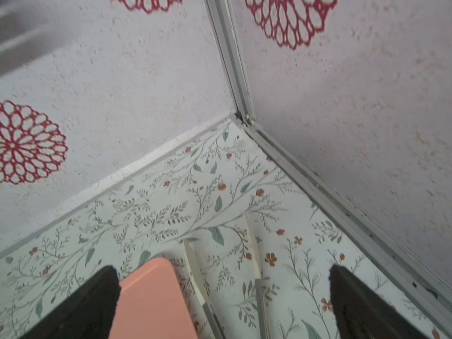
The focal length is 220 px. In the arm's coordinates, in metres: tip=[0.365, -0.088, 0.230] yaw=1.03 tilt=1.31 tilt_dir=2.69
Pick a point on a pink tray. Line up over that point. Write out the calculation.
Pink tray: at (148, 305)
Spot straight below the gripper: below the picture
Error right in the picture ≈ -0.181 m
Error up in the picture ≈ 0.058 m
Picture right, in the arm's axes = (cos(yaw), sin(yaw)) = (cos(1.03), sin(1.03)) = (0.515, 0.857)
Picture up, in the arm's axes = (-sin(yaw), cos(yaw)) = (-0.857, 0.515)
Move = error right × picture right + error up × picture up = -0.181 × (0.515, 0.857) + 0.058 × (-0.857, 0.515) = (-0.143, -0.125) m
Goal = tip + move = (0.365, -0.088) + (-0.143, -0.125) = (0.222, -0.213) m
Length of the move = √((-0.143)² + (-0.125)²) = 0.190 m
Lined up already (within 0.02 m)? 0.190 ≥ 0.02, so no
